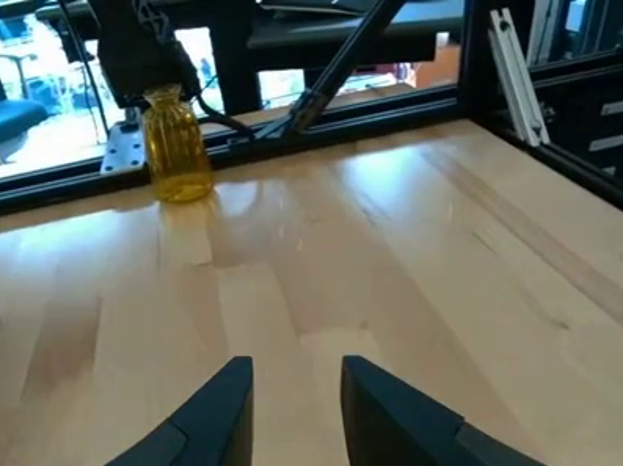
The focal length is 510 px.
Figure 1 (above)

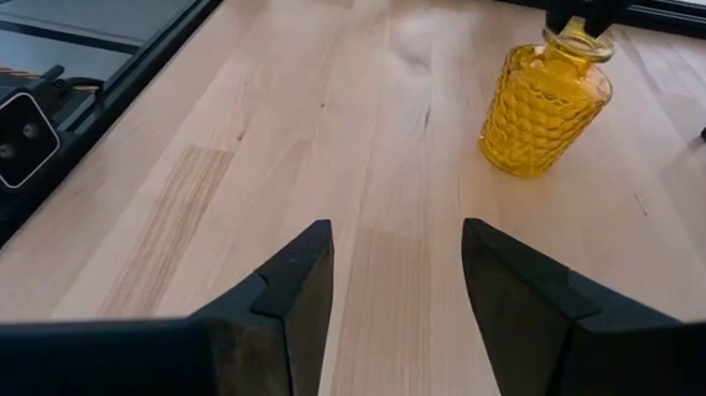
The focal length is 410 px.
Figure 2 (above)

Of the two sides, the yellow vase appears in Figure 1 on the left.
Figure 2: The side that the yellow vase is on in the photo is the right.
